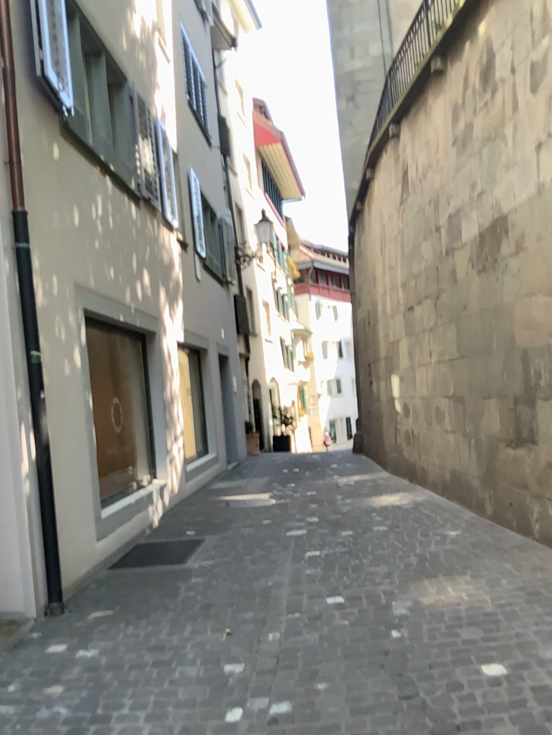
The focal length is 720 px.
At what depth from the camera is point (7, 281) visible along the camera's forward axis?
449 cm

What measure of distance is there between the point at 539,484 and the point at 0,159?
4091 millimetres

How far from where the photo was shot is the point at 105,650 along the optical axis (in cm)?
371

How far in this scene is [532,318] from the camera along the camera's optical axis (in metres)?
4.78

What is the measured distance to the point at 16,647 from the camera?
3.88m

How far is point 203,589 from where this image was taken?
15.4 feet

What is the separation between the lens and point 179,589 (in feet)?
15.6

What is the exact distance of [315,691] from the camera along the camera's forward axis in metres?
2.99

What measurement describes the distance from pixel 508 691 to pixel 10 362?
331 centimetres

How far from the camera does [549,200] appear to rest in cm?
456

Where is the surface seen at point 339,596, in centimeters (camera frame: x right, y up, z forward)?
(38, -138, 429)

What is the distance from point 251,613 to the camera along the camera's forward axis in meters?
4.12

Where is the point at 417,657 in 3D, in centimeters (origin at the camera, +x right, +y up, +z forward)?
(64, -131, 321)

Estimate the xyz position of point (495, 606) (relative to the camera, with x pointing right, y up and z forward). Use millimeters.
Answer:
(1162, -1269, 3760)
